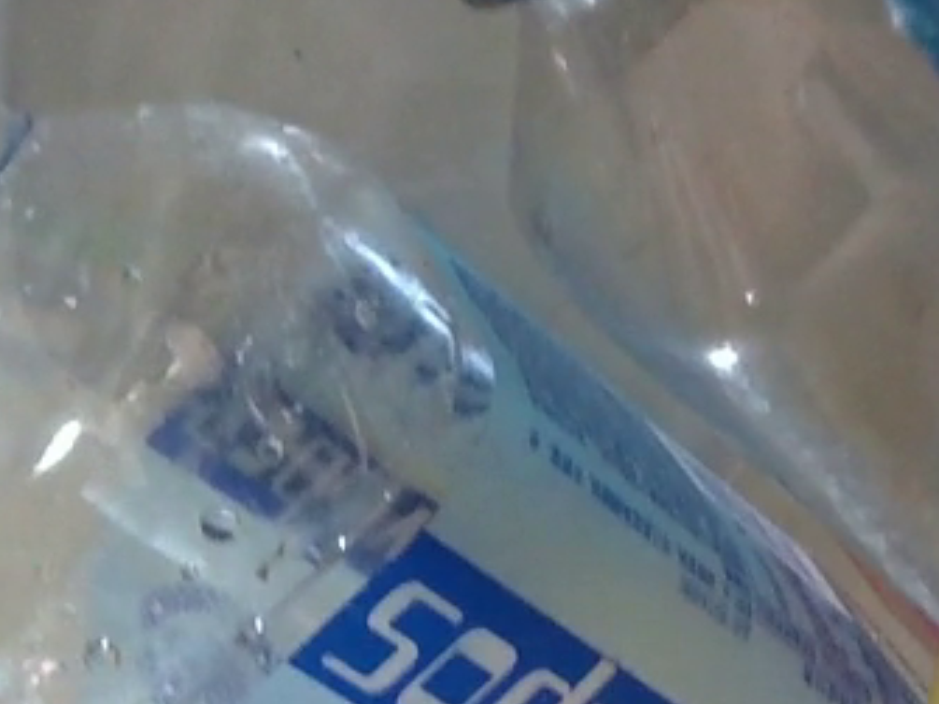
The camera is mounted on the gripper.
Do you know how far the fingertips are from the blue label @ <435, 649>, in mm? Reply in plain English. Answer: Straight-line range from the fingertips to the blue label @ <435, 649>: 7 mm.
